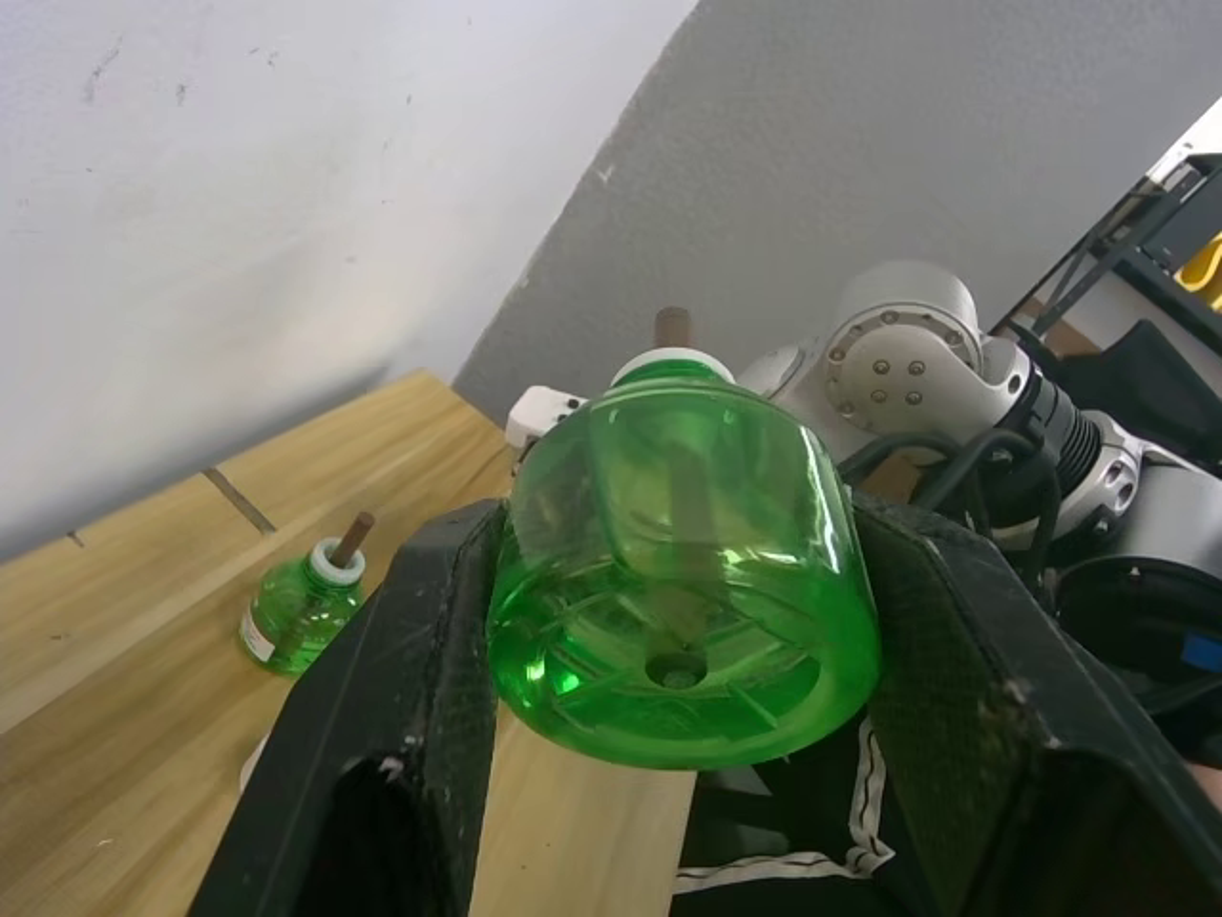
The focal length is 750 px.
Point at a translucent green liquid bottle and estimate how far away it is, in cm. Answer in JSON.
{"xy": [680, 621], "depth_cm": 7.8}
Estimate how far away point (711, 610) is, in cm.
7.7
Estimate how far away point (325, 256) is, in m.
0.41
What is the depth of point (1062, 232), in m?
0.62
